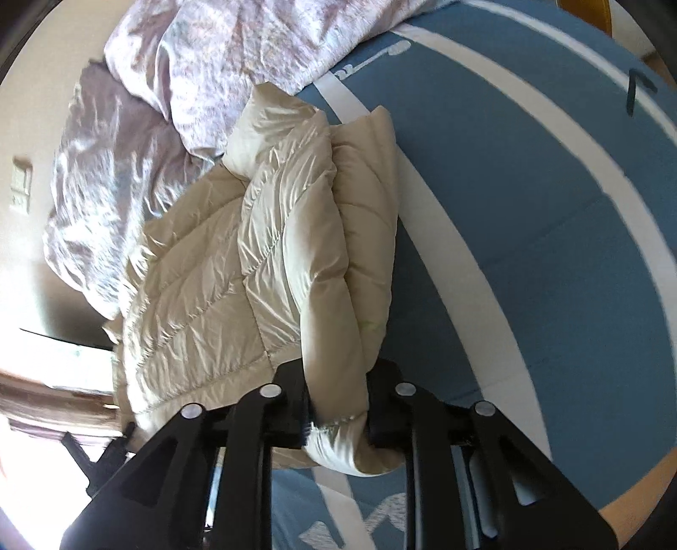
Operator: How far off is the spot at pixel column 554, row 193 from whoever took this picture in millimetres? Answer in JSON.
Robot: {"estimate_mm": 117}
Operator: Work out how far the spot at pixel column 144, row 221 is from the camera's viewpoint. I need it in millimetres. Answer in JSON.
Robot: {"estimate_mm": 381}
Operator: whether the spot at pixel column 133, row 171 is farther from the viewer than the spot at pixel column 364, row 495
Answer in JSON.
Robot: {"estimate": true}
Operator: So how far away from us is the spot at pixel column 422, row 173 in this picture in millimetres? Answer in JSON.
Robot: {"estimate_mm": 172}
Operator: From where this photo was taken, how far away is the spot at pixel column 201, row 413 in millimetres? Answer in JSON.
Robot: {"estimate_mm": 64}
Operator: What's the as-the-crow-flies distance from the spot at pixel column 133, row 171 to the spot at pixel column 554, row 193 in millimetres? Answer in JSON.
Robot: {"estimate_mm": 548}
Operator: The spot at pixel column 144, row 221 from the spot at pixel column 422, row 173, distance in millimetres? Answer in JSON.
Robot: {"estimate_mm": 468}
